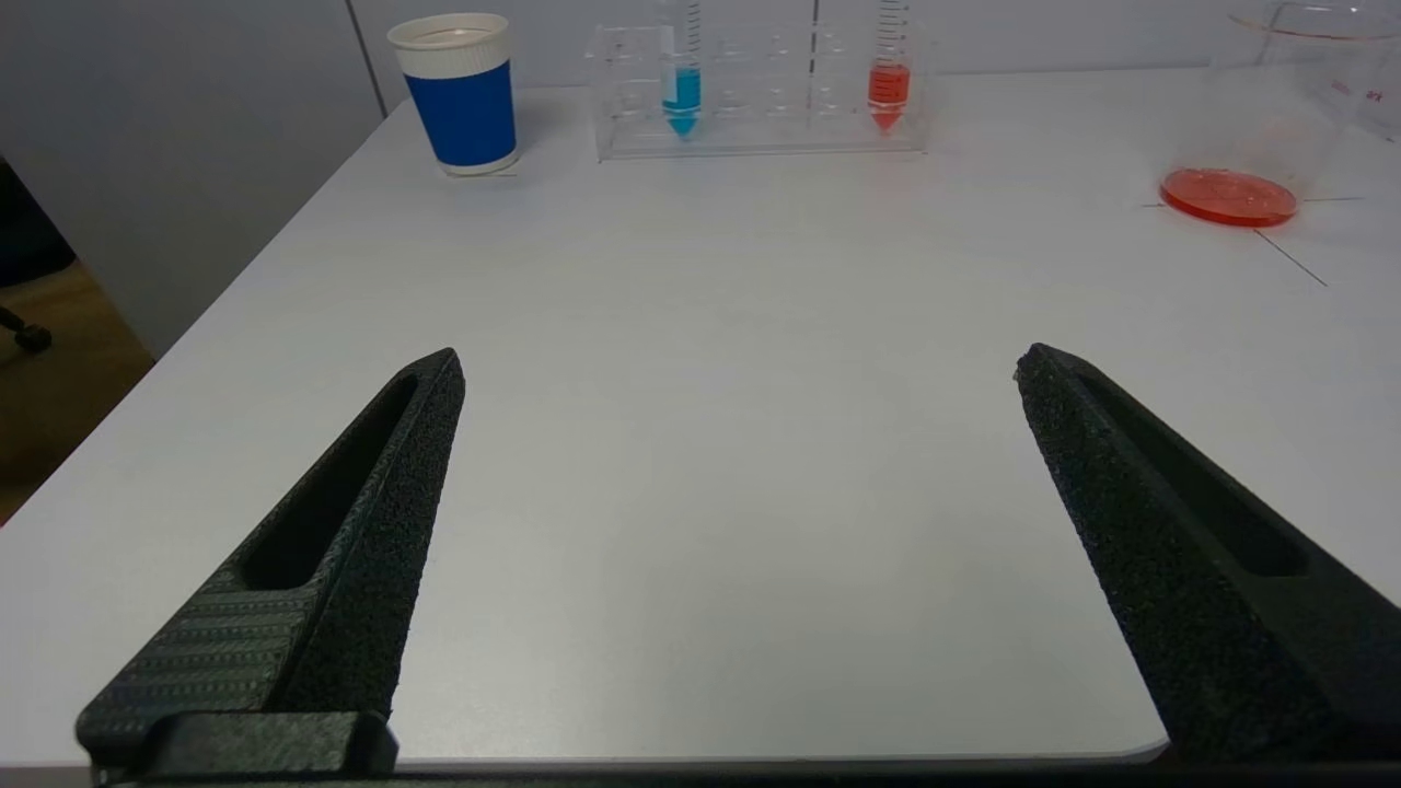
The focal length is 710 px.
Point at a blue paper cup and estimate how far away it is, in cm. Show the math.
Location: (454, 45)
Endpoints: (413, 98), (510, 90)
Apparent size = √((510 - 413)² + (98 - 90)²) = 97 px
Real size ≈ 6.5 cm
Depth = focal length × real size / apparent size = 710 × 6.5 / 97 = 47.6 cm
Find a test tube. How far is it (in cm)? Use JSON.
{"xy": [898, 74], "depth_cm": 49.4}
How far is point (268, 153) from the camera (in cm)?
76.5
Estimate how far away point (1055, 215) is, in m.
0.444
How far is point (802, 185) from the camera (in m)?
0.484
